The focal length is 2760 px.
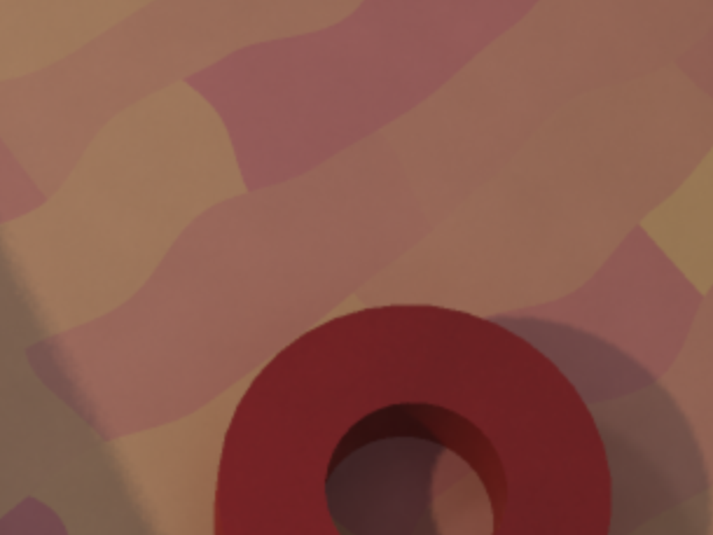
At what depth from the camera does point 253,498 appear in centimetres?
47.8

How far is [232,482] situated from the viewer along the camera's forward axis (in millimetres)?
479

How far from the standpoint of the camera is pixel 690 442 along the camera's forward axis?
0.509 metres

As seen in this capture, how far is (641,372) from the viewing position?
0.514 metres

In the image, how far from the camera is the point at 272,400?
48.5cm

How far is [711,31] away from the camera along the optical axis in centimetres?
54.2

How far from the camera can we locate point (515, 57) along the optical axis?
1.760ft

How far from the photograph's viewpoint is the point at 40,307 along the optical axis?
50.9cm
